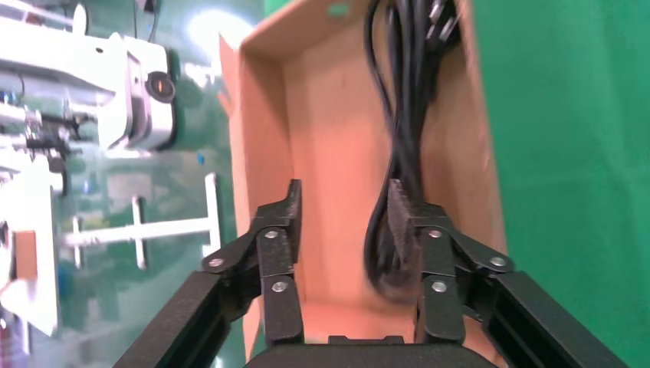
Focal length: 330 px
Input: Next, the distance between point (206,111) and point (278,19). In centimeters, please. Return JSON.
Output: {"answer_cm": 171.9}
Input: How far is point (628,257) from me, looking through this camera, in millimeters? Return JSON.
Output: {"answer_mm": 168}
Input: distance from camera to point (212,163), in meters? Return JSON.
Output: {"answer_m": 1.806}
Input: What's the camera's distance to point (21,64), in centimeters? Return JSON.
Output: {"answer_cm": 137.3}
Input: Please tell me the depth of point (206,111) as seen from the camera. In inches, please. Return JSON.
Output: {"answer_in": 72.5}
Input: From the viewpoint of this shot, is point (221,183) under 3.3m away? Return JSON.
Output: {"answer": true}
